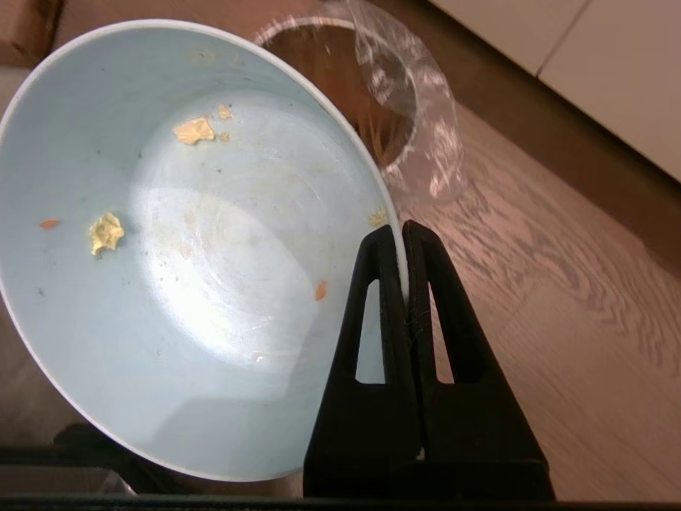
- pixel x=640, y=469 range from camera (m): 0.664
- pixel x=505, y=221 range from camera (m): 0.744
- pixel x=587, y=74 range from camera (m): 0.604
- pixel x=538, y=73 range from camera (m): 0.670
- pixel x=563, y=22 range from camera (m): 0.569
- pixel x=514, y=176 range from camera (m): 0.761
